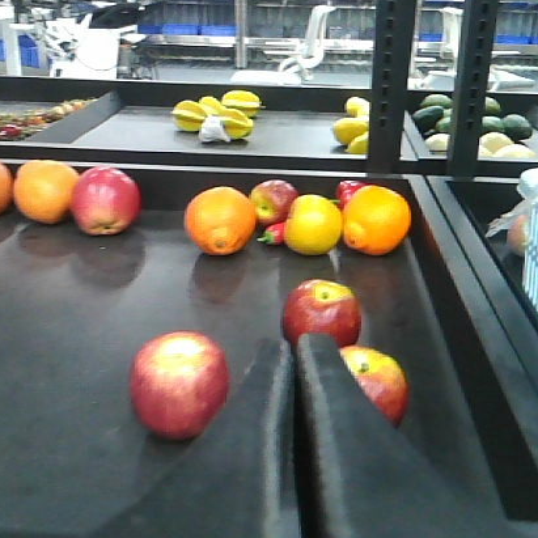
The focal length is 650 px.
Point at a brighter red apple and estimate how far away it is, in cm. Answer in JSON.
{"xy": [322, 305], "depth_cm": 58.7}
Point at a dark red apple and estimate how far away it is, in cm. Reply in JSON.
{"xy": [179, 377], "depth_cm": 49.2}
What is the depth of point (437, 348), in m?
0.66
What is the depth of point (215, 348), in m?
0.52
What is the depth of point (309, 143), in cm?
145.0
